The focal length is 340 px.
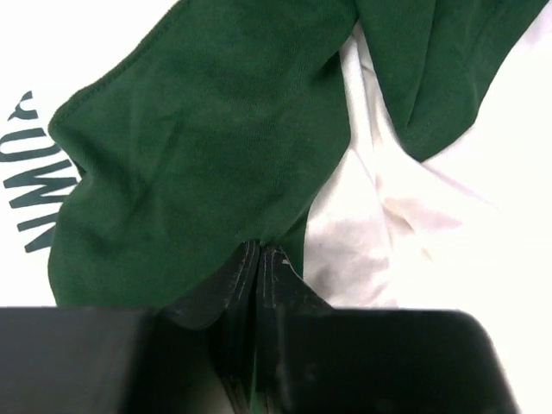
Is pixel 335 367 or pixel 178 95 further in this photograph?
pixel 178 95

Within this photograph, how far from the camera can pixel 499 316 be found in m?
0.193

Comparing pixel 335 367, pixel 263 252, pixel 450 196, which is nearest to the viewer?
pixel 335 367

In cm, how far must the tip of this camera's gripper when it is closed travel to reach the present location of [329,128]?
6.3

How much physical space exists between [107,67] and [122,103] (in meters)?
0.036

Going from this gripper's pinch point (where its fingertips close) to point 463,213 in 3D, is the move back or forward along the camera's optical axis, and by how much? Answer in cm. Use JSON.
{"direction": "forward", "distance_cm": 2.1}

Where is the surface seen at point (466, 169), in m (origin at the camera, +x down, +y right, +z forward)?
(-0.022, 0.101, 0.174)

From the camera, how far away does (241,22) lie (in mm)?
133

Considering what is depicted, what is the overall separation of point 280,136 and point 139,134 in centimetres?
5.9

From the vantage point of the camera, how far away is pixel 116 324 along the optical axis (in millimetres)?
33

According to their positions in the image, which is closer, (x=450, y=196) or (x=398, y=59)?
(x=398, y=59)

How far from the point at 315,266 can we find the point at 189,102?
3.63 inches

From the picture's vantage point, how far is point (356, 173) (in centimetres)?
15.9

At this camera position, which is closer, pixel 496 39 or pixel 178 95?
pixel 178 95

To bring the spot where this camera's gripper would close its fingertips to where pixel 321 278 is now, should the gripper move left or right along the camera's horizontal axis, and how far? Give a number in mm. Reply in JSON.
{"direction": "right", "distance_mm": 29}

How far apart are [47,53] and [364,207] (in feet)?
0.541

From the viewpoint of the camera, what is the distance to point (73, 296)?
0.476 ft

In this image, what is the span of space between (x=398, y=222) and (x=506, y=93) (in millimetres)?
85

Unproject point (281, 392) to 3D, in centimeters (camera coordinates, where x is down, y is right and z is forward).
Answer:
(1.6, 0.1, 2.9)

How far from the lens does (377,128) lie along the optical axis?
0.545 ft

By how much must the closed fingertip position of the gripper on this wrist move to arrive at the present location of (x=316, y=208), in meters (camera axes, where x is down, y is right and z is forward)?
(-0.019, 0.026, 0.007)

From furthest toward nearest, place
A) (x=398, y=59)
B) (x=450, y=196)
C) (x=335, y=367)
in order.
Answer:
(x=450, y=196) → (x=398, y=59) → (x=335, y=367)

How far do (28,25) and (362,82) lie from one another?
15.7 centimetres

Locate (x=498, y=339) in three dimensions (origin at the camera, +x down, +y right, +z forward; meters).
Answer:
(0.075, 0.133, 0.196)

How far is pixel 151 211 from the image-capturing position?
145 mm

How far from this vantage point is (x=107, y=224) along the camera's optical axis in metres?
0.142

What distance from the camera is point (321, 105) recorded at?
0.148 metres
